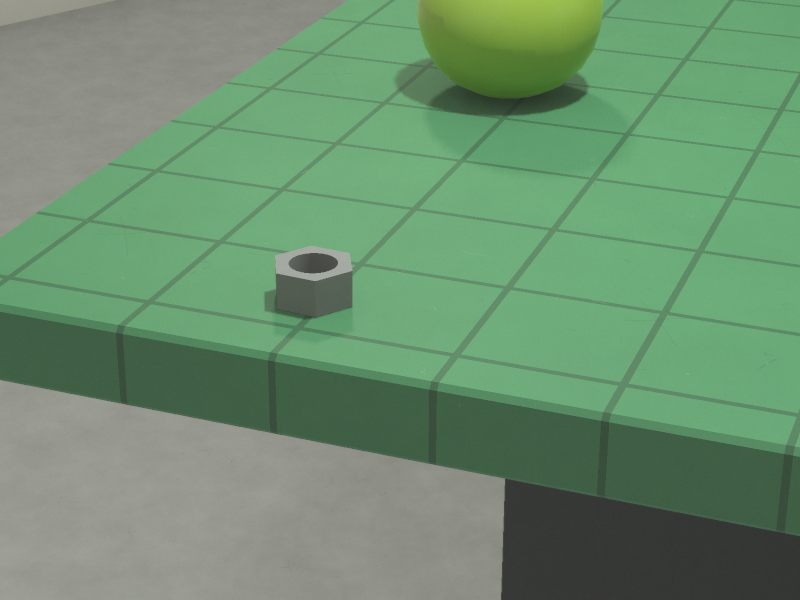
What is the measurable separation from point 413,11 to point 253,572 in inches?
35.27

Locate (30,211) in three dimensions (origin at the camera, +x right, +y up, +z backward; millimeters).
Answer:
(-513, 123, -2526)

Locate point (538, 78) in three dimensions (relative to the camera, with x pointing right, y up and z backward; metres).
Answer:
(0.060, 0.096, -0.787)

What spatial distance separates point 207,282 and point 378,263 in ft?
0.203

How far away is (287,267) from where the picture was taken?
0.615 meters

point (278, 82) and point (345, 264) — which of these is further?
point (278, 82)

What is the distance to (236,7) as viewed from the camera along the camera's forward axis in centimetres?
343.6

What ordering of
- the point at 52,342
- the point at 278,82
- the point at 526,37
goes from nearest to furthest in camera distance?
the point at 52,342
the point at 526,37
the point at 278,82

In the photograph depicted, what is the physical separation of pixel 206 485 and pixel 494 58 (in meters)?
1.153

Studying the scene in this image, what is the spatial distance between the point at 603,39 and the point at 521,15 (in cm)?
13.7

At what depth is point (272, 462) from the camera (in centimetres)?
190.9

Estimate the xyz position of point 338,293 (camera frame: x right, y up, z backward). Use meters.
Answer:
(-0.021, 0.002, -0.613)

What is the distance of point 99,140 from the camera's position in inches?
109.56

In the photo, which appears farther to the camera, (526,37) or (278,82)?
(278,82)

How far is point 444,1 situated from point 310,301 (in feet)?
0.720

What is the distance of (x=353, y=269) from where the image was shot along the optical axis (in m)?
0.647

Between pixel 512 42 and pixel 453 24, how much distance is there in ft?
0.089

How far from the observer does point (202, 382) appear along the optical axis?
60.0 centimetres

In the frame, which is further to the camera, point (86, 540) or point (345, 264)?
point (86, 540)

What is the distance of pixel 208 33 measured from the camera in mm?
3285

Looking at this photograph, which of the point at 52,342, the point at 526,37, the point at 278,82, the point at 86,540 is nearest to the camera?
the point at 52,342

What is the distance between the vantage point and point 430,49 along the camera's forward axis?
0.800 m

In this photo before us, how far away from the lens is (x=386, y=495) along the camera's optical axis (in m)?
1.850
